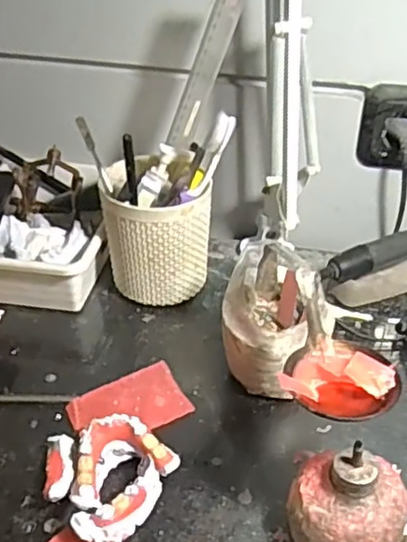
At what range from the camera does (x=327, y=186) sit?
684 mm

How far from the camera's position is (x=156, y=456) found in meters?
0.442

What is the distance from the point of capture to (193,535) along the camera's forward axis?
1.364 feet

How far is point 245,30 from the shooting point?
60.0 centimetres

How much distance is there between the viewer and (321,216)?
2.298 ft

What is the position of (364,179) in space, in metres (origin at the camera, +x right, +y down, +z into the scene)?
(0.165, -0.092, 0.663)

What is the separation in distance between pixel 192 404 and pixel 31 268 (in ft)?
0.604

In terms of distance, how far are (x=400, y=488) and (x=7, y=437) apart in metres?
0.289

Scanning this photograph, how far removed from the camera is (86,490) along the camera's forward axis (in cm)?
42.0

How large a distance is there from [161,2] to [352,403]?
0.401 m

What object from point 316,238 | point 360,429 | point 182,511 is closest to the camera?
point 182,511

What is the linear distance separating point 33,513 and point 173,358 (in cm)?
17.6

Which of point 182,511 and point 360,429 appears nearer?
point 182,511

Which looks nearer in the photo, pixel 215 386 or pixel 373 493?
pixel 373 493

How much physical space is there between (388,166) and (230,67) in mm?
176

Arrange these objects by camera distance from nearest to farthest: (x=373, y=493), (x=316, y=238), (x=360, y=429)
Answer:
(x=373, y=493)
(x=360, y=429)
(x=316, y=238)

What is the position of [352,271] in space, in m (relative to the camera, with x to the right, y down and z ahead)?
(0.139, 0.001, 0.599)

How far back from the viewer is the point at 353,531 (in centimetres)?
36.8

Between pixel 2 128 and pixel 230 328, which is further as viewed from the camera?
pixel 2 128

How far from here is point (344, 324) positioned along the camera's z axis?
0.587 m

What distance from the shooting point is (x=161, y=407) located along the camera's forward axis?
0.502m

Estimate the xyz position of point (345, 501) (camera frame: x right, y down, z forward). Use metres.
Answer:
(0.086, 0.140, 0.375)

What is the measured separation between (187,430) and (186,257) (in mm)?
163
